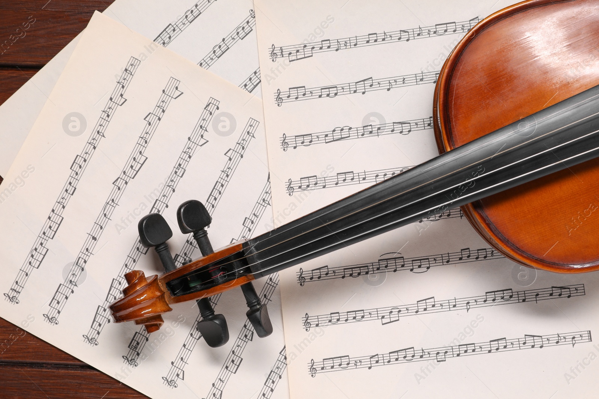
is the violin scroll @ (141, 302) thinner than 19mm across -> No.
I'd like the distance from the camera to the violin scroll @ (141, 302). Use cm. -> Depth: 34.8cm.
